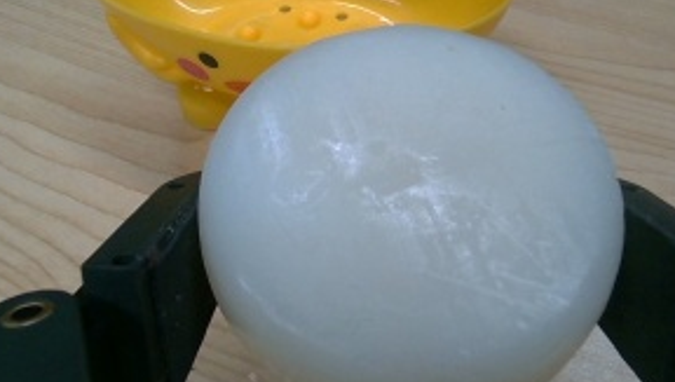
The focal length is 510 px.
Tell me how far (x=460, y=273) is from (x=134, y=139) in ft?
0.494

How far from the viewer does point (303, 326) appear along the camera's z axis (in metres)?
0.064

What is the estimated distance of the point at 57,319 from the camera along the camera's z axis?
0.064 m

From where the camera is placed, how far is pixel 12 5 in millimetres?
229

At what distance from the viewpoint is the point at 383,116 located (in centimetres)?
7.0

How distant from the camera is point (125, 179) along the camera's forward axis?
174 millimetres

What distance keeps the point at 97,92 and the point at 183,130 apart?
0.042m

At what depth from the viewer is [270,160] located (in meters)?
0.070

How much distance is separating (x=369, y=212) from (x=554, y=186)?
26mm

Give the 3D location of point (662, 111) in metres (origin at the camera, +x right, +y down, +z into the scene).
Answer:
(0.113, -0.028, 0.173)

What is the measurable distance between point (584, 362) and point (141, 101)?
0.557 feet

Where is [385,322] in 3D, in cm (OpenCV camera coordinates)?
(0.6, 1.6, 6.2)

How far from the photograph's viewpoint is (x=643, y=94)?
177 millimetres

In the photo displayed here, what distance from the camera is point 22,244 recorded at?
0.537 ft

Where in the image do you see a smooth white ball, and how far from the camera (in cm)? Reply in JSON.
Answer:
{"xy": [413, 223], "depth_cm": 6.5}

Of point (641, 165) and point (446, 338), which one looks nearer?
point (446, 338)
